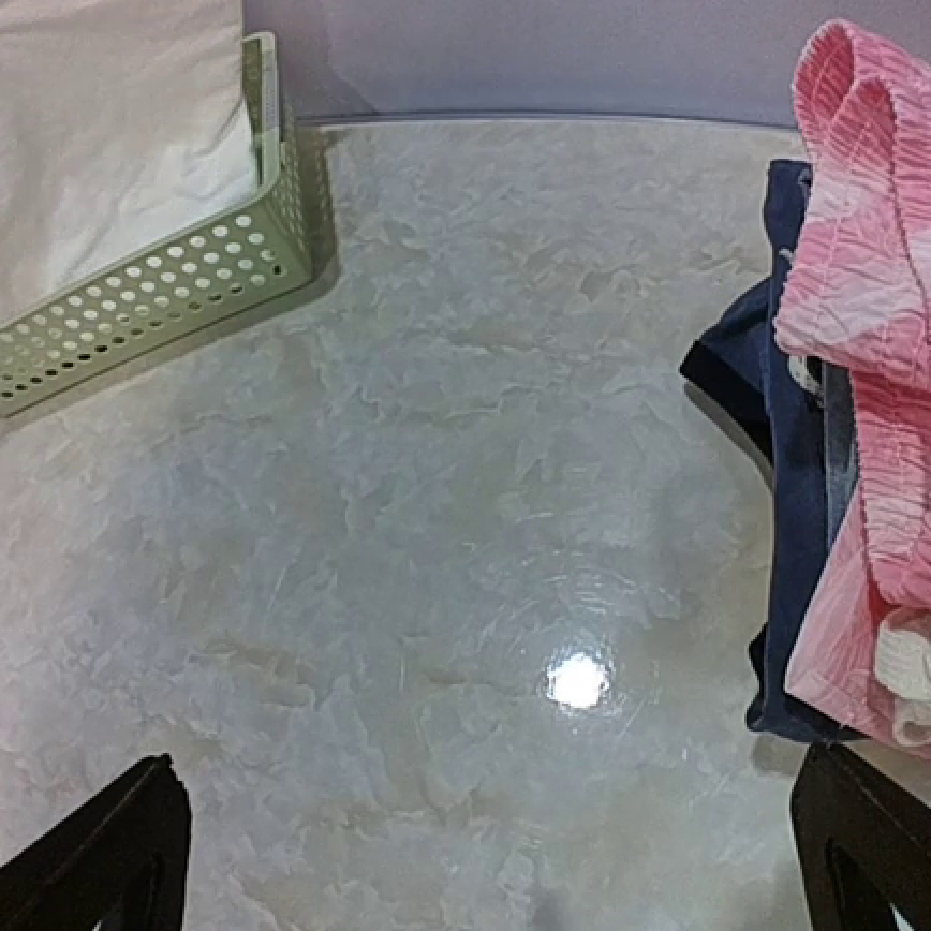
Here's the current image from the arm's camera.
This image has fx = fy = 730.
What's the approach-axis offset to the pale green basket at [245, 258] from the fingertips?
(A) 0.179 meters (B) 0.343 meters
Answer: B
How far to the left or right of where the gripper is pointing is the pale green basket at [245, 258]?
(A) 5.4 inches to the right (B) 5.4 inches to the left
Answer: B
